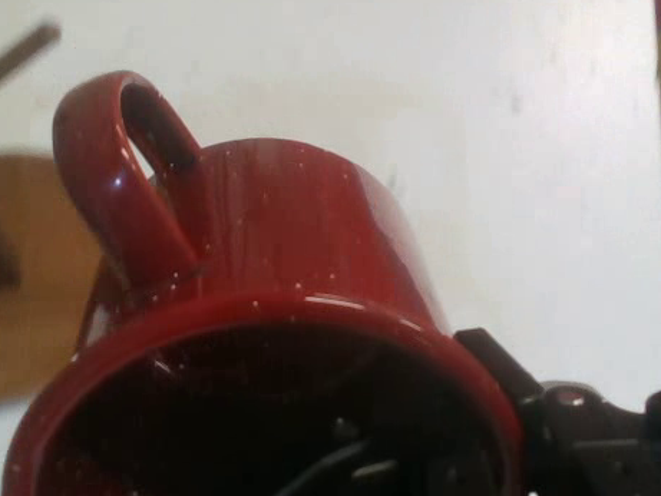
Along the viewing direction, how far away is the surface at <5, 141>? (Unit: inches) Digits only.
19.9
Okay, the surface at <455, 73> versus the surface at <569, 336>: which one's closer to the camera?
surface at <569, 336>
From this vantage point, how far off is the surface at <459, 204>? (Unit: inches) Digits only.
19.7
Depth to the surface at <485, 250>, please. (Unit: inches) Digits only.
19.1
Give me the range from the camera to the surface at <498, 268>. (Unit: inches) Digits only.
18.9
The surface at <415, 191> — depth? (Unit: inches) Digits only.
19.8
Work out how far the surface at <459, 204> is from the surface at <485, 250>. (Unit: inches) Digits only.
1.3
